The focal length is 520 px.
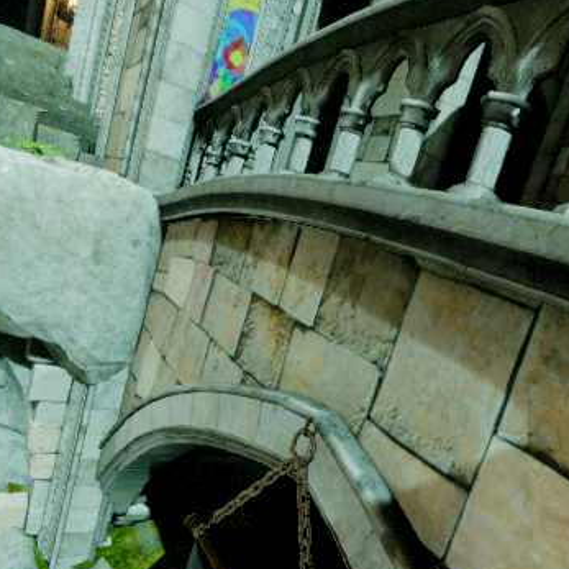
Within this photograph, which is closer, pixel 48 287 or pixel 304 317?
pixel 304 317

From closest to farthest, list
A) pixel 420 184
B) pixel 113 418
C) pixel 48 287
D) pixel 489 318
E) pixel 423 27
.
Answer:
pixel 489 318, pixel 423 27, pixel 48 287, pixel 113 418, pixel 420 184

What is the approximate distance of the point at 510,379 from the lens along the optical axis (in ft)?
7.06

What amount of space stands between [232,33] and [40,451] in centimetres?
1553

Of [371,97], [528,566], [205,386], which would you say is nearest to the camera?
[528,566]

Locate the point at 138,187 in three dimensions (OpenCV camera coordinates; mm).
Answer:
(-1731, -1128, 6437)

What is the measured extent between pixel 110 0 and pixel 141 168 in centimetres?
637

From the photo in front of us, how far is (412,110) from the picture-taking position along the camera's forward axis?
3339mm

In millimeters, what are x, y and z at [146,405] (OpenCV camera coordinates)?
(-1559, 1394, 5902)

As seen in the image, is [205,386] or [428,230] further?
[205,386]

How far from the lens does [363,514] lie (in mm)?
2566

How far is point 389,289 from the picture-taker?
2923 mm

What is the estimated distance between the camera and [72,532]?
7361 mm

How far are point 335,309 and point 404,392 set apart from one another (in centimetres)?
83

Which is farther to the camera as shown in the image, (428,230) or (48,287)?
(48,287)

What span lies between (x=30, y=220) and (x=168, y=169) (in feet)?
6.02

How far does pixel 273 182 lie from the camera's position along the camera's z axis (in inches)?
157

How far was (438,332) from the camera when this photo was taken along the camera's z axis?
2547mm

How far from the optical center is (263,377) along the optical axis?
3959 mm

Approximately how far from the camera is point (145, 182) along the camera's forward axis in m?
6.75

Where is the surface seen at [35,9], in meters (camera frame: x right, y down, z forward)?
(-7.09, -7.78, 15.94)

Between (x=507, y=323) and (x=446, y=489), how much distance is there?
2.62 ft

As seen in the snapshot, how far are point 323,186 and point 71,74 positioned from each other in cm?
1006
